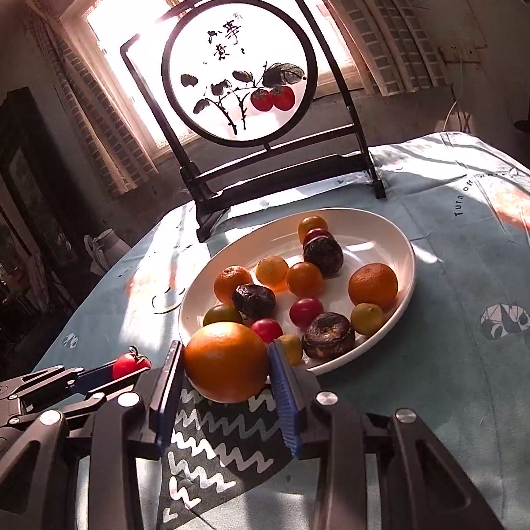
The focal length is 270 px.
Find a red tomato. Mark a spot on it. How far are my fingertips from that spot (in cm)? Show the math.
Where the fingertips would meet: pixel (231, 354), depth ≈ 12.9 cm
Red tomato: pixel (302, 313), depth ≈ 23.1 cm
Forward = object depth - fingertip depth = 23.1 - 12.9 = 10.2 cm
Right of the fingertips ≈ 6.3 cm
Down from the fingertips ≈ -0.7 cm
Distance = sqrt(forward^2 + right^2 + down^2) = sqrt(10.2^2 + 6.3^2 + (-0.7)^2) = 12.0 cm
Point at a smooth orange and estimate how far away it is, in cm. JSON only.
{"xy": [226, 358], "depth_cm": 11.0}
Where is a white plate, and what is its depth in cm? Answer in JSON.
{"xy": [368, 237], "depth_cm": 29.0}
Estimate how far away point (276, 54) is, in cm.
32.2
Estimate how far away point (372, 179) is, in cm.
38.4
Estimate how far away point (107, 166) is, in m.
1.067
